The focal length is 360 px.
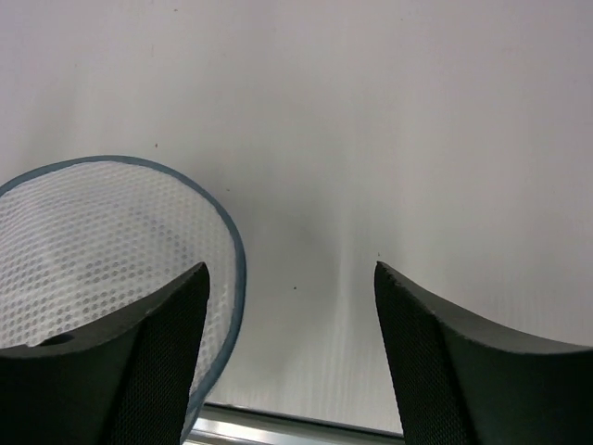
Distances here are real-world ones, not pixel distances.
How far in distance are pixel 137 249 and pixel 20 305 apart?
56mm

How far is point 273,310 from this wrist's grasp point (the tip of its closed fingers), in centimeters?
13.8

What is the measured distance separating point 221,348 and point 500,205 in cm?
21.6

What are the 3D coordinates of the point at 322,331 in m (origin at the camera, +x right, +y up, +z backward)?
(0.021, -0.080, -0.269)

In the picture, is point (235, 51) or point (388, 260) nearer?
point (388, 260)

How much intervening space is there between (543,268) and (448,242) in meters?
0.06

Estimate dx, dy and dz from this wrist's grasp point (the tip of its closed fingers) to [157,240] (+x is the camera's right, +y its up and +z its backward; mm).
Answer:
(-69, 12, -38)

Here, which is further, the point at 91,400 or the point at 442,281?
the point at 442,281

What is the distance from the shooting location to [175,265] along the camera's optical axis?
183 mm

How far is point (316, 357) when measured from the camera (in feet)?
0.88

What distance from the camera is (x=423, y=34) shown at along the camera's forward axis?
29.4cm

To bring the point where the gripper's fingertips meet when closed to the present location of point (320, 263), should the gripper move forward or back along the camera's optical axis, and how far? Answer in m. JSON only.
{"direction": "forward", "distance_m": 0.129}

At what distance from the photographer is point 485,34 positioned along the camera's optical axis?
284 millimetres

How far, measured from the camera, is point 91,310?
6.51 inches

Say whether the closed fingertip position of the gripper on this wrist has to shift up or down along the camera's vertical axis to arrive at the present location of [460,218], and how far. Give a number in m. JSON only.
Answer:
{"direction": "up", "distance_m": 0.024}

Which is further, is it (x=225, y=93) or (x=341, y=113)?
(x=225, y=93)

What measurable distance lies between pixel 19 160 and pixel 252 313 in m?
0.28

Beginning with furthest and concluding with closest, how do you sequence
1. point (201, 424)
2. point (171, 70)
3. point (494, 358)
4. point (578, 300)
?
point (171, 70) → point (201, 424) → point (578, 300) → point (494, 358)

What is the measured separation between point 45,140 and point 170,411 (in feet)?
1.14

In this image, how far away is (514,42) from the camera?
0.28 meters

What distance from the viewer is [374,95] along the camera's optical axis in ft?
0.96

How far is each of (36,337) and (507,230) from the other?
28.8cm

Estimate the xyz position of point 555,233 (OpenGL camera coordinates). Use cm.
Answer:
(18.2, -0.7, -25.0)

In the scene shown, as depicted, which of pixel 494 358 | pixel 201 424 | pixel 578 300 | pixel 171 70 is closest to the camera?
pixel 494 358

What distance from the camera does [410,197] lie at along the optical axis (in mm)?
274

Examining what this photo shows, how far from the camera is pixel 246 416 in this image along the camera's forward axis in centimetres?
27.0

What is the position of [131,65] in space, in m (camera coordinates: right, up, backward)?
(-0.157, 0.152, -0.345)
